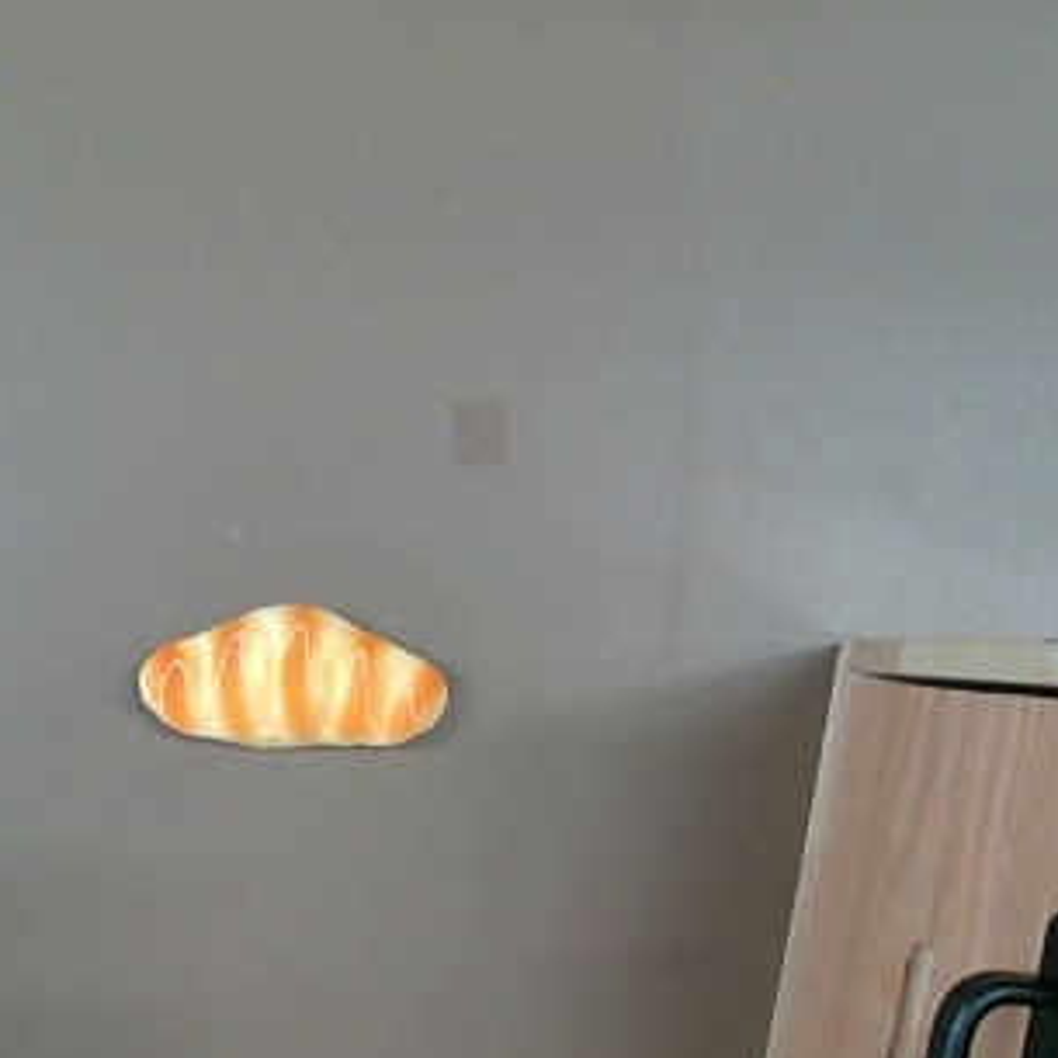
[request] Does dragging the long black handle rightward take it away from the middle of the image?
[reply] Yes
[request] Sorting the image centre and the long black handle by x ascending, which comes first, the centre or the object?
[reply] The centre
